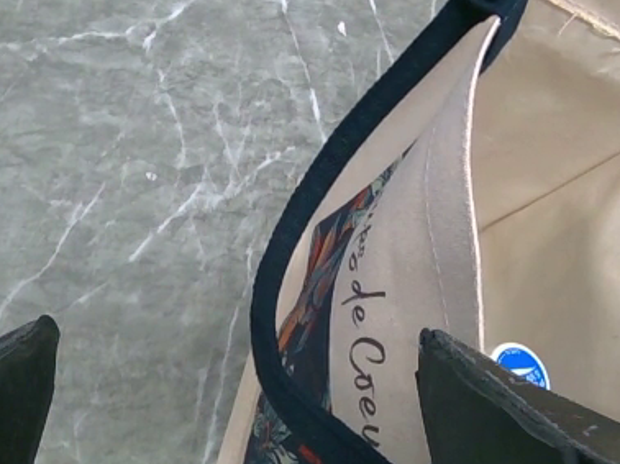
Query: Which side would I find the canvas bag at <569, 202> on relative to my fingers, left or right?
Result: right
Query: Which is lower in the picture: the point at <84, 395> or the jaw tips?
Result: the point at <84, 395>
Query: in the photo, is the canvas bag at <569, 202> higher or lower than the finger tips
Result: higher
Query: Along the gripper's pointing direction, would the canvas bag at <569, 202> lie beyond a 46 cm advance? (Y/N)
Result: N
